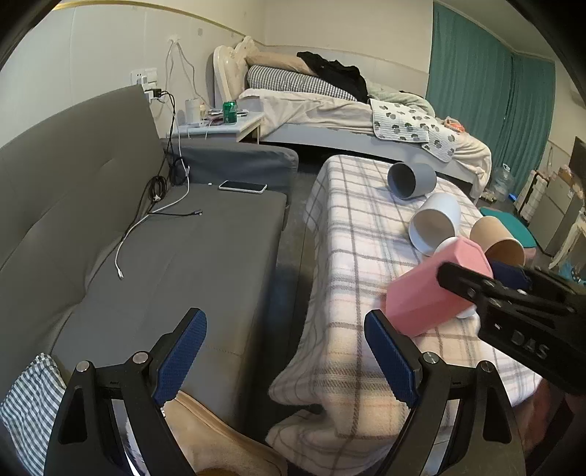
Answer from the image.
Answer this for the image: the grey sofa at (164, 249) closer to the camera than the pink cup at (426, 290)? nope
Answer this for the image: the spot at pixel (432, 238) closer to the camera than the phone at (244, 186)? yep
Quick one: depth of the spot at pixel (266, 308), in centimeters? Estimated at 50.7 centimeters.
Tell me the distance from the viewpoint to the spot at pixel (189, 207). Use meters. Looks like 0.678 meters.
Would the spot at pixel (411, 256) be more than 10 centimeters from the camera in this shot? yep
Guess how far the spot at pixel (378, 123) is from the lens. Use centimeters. 119.2 centimeters.
